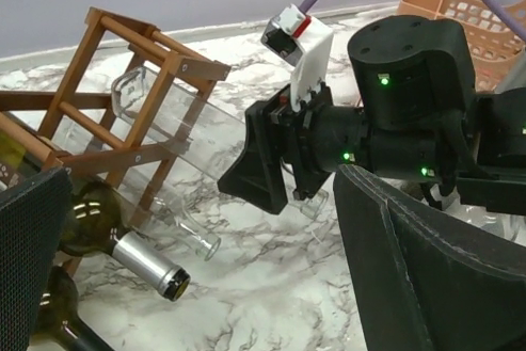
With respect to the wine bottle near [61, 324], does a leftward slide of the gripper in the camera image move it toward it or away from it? Toward it.
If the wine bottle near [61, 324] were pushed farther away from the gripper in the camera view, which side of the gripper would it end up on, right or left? Left.
